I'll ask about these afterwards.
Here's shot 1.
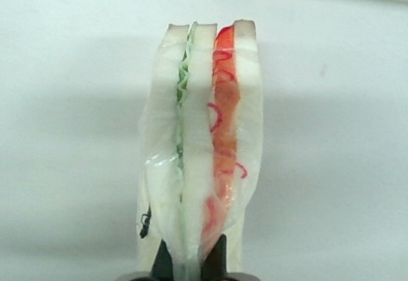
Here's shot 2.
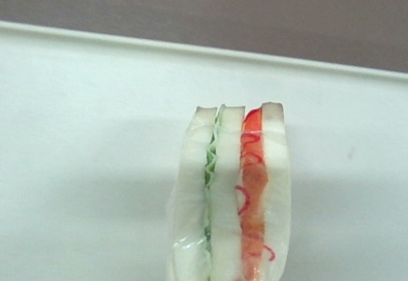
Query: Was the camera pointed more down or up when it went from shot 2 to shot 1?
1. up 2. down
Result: 2
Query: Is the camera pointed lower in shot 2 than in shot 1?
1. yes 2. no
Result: 2
